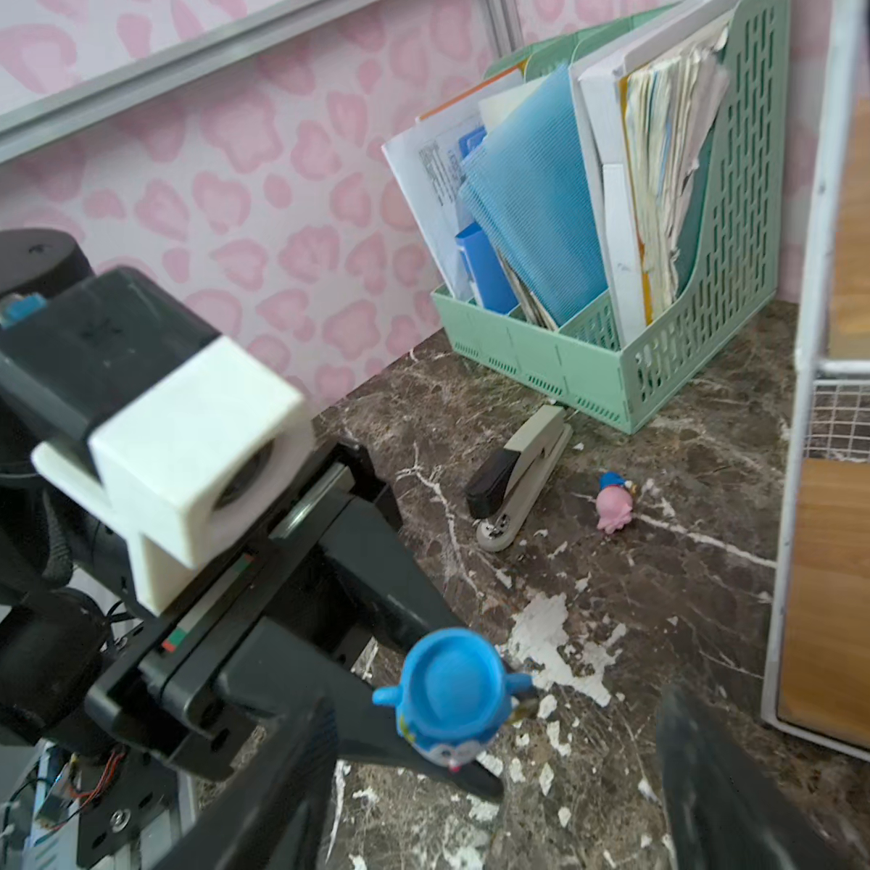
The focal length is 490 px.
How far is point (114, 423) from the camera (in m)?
0.08
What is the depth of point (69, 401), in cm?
7.8
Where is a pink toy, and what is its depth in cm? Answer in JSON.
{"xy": [613, 505], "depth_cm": 39.8}
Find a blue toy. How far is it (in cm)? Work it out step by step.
Position in the image: (454, 697)
Edge pixels: (408, 653), (496, 735)
Size in the image = √((496 − 408)² + (735 − 653)²) = 120 px
Physical size ≈ 2.6 cm
Distance from the camera = focal length × physical size / size in the image = 490 × 2.6 / 120 = 10.6 cm
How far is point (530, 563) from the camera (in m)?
0.41
